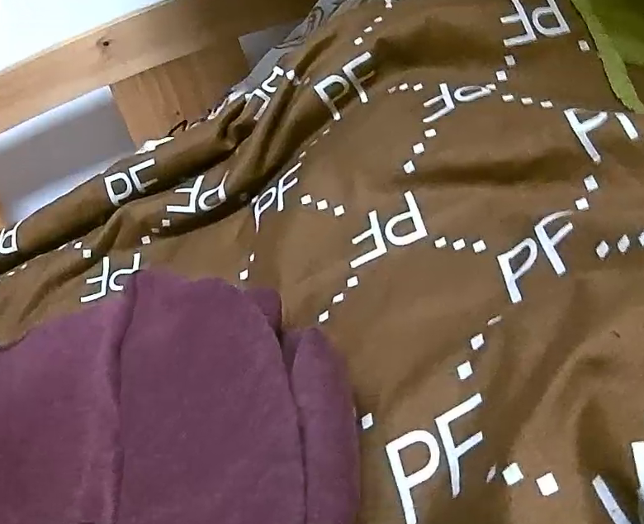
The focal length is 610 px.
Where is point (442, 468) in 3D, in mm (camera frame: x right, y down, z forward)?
(33, 53, 157)

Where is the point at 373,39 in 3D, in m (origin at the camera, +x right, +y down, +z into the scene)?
(0.029, -0.111, 0.294)

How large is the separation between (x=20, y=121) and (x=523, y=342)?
488 millimetres

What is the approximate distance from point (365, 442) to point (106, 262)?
7.99 inches

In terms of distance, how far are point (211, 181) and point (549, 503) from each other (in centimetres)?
24.4

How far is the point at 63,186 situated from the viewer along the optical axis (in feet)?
1.832

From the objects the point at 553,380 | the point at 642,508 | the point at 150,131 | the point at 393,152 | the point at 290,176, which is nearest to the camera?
the point at 642,508

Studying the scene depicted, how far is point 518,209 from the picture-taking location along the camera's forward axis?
0.217 metres

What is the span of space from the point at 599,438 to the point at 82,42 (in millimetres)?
507

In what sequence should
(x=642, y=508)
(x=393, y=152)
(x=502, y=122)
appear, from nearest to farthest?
1. (x=642, y=508)
2. (x=502, y=122)
3. (x=393, y=152)

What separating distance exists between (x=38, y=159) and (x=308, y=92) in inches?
13.79

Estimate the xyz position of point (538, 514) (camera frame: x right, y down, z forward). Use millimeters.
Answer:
(50, 52, 123)

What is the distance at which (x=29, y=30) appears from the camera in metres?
0.534

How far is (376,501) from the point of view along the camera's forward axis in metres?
0.162

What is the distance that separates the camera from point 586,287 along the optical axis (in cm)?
16.0

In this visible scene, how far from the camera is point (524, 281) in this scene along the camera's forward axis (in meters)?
0.189

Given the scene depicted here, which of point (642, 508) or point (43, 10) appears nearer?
point (642, 508)

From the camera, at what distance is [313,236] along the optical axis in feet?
0.876

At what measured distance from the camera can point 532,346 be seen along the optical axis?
0.160 meters

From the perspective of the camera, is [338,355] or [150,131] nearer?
[338,355]

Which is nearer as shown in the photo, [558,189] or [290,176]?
[558,189]

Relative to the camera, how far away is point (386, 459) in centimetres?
16.9
